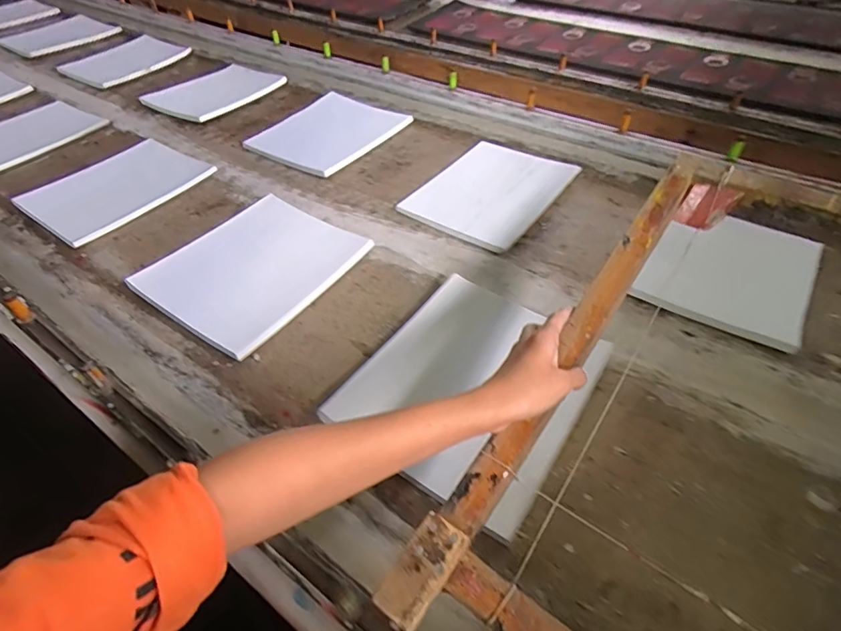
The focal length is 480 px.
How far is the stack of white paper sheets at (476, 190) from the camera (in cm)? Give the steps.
Endpoints: (396, 209), (580, 168)
Actual size ≈ 33.3 cm
Size in the image = √((580 − 396)² + (209 − 168)²) = 189 px
Distance from the camera = focal length × actual size / size in the image = 480 × 33.3 / 189 = 84.6 cm
